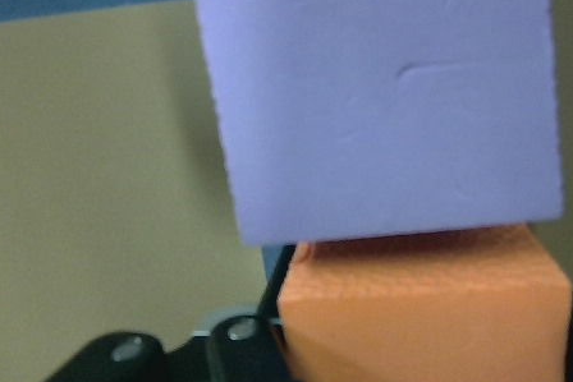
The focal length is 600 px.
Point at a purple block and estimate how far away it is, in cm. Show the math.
Location: (376, 31)
Endpoints: (211, 86), (551, 48)
Apparent size = sqrt((551 - 211)^2 + (86 - 48)^2) = 342 px
True size ≈ 6.0 cm
Depth = focal length * true size / apparent size = 600 * 6.0 / 342 = 10.5 cm
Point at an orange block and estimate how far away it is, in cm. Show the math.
Location: (418, 332)
Endpoints: (284, 329), (567, 329)
Apparent size = 567 - 284 = 283 px
True size ≈ 5.1 cm
Depth = focal length * true size / apparent size = 600 * 5.1 / 283 = 10.8 cm
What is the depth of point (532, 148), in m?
0.107
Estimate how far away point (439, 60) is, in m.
0.105
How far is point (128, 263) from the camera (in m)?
0.183
